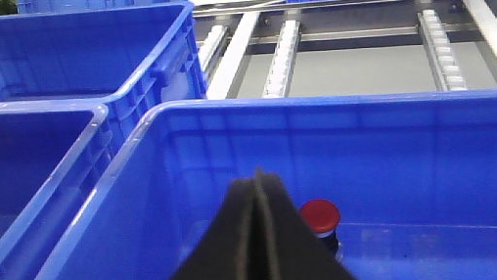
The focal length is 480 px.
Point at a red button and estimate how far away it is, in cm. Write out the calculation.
Position in the image: (321, 214)
Edges: (308, 201), (333, 227)
Apparent size = sqrt((333 - 308)^2 + (227 - 201)^2) = 36 px
Actual size: about 3.5 cm
Distance = focal length * actual size / apparent size = 480 * 3.5 / 36 = 46.7 cm
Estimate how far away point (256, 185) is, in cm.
10.9
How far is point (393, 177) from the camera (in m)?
0.493
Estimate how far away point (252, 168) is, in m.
0.520
